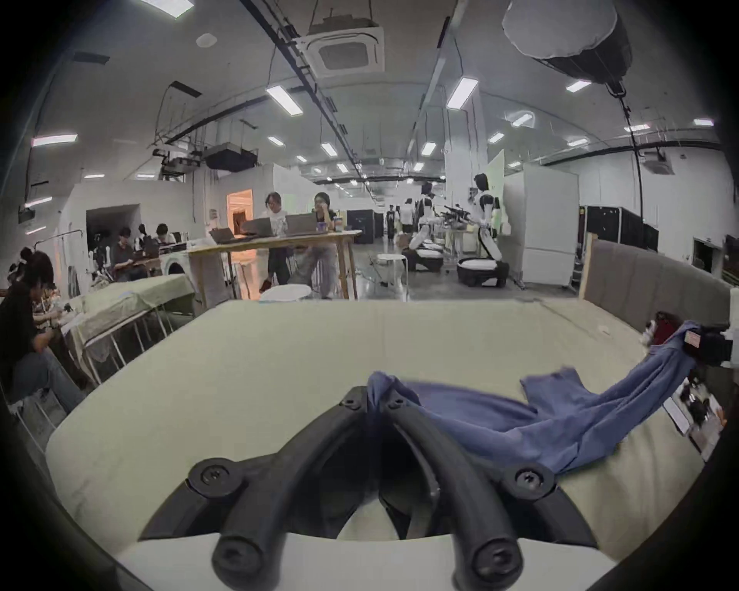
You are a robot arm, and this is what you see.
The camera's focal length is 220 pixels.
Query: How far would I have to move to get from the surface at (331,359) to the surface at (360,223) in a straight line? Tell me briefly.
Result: Roughly 7.95 metres.
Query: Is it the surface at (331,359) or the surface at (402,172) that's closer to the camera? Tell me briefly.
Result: the surface at (331,359)
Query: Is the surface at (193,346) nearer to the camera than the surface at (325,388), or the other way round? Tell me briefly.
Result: The surface at (325,388), it seems.
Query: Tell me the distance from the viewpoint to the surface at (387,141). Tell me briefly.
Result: That's 7.53 metres.
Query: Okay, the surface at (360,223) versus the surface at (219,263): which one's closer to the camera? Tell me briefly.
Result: The surface at (219,263), I think.
